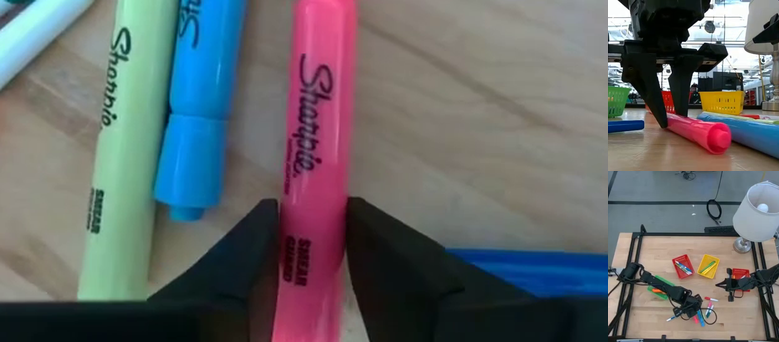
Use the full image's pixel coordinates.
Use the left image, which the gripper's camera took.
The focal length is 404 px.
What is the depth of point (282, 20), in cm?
11.5
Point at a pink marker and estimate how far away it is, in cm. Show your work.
Pixel: (318, 100)
Endpoints: (286, 135), (350, 139)
Size in pixels = √((350 − 286)² + (139 − 135)²) = 64 px
Actual size ≈ 1.5 cm
Depth = focal length × actual size / size in pixels = 404 × 1.5 / 64 = 9.5 cm
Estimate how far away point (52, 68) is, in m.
0.125
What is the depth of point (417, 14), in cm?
11.0
